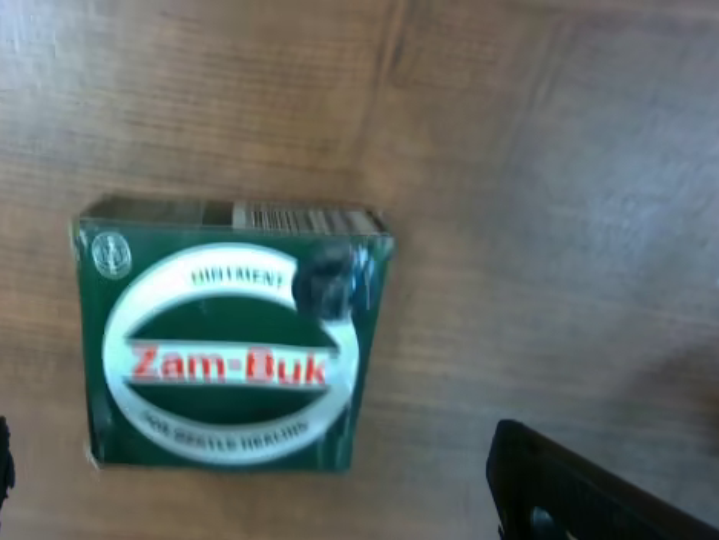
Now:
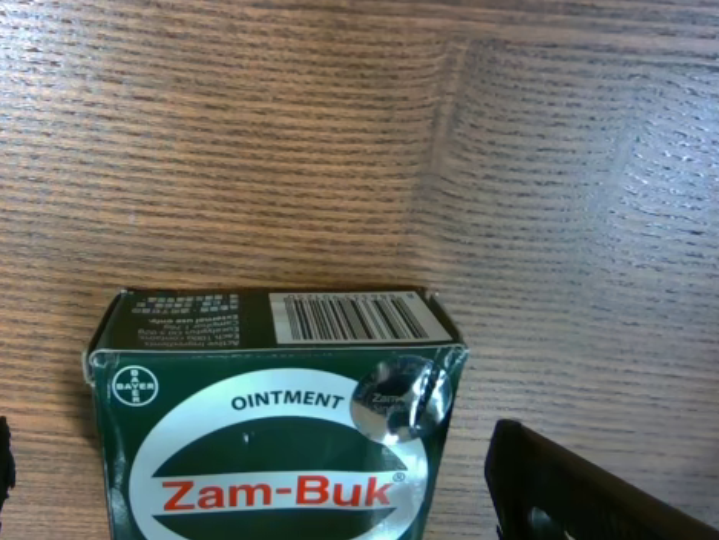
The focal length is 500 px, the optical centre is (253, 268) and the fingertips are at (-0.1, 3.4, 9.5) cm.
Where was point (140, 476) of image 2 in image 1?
[112, 336]
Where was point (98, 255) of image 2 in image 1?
[91, 159]
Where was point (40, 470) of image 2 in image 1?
[32, 366]
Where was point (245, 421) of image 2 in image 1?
[202, 293]
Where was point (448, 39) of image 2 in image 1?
out of view
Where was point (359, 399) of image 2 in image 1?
[299, 279]
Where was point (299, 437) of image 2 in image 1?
[248, 311]
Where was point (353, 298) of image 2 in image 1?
[305, 208]
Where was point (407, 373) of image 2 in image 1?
[340, 256]
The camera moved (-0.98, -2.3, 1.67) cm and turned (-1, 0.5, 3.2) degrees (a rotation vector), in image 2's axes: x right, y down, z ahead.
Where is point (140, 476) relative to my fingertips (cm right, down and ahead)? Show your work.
Match in image 1: (112, 336)
Lens distortion: small
With the camera's turn undone = (112, 336) rotated by (1, -0.5, -3.2) degrees = (111, 335)
Parallax in y = 335 - 476 = -141 px
Pixels from centre = 335 - 268 = 67 px
Depth = (focal length * move down - pixels from centre * move ahead) / parallax = (500 * (-2.3) - 67 * 1.67) / (-141) = (-1150 - 111.89) / (-141) = -1261.89 / (-141) = 8.9 cm
Right of the camera = (x - centre x) * depth / focal length = (140 - 253) * 8.9 / 500 = -2.0 cm
Down from the camera = (y - centre y) * depth / focal length = (476 - 268) * 8.9 / 500 = 3.7 cm
Offset = (right, down, depth) - fingertips = (-2.0, 3.7, 8.9) - (-0.1, 3.4, 9.5) = (-1.9, 0.3, -0.6) cm
Between the fingers? yes
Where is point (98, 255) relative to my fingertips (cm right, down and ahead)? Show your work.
Match in image 1: (91, 159)
Lens distortion: small
With the camera's turn undone = (91, 159) rotated by (1, -0.5, -3.2) degrees = (79, 159)
Parallax in y = 159 - 255 = -96 px
Pixels from centre = 159 - 268 = -109 px
Depth = (focal length * move down - pixels from centre * move ahead) / parallax = (500 * (-2.3) - (-109) * 1.67) / (-96) = (-1150 - (-182.03)) / (-96) = -967.97 / (-96) = 10.1 cm
Right of the camera = (x - centre x) * depth / focal length = (98 - 253) * 10.1 / 500 = -3.1 cm
Down from the camera = (y - centre y) * depth / focal length = (255 - 268) * 10.1 / 500 = -0.3 cm
Offset = (right, down, depth) - fingertips = (-3.1, -0.3, 10.1) - (-0.1, 3.4, 9.5) = (-3.0, -3.7, 0.6) cm
Between the fingers? no
